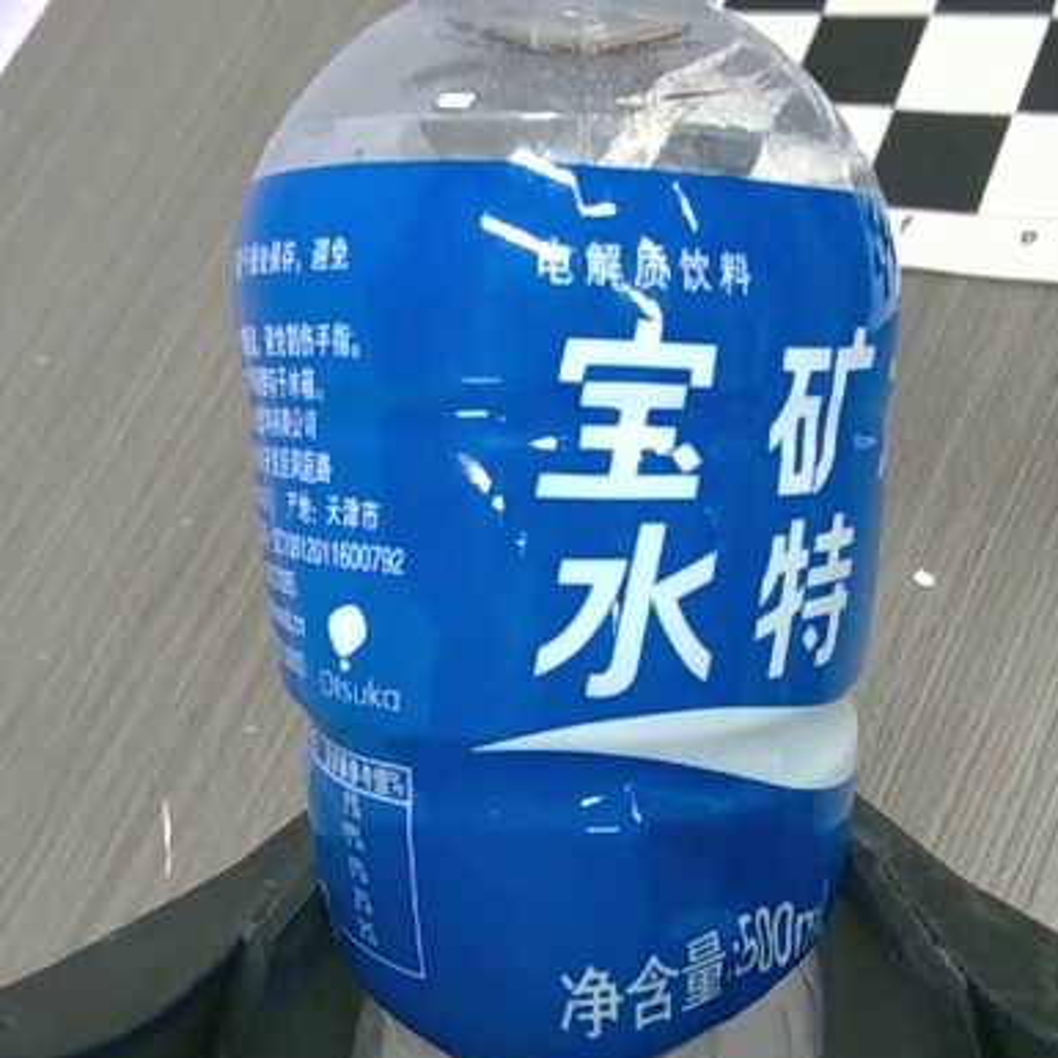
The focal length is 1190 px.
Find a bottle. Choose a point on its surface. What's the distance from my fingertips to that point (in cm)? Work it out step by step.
Where the fingertips would meet: at (590, 808), depth ≈ 14.9 cm
Bottle: at (570, 259), depth ≈ 8.1 cm
Ahead = object depth - fingertip depth = 8.1 - 14.9 = -6.8 cm
Right of the fingertips ≈ 0.0 cm
Down from the fingertips ≈ -4.6 cm
Straight-line distance = √(ahead² + right² + down²) = √((-6.8)² + 0.0² + (-4.6)²) = 8.2 cm
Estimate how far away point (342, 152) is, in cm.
8.6
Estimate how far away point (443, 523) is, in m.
0.09
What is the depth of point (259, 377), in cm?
9.5
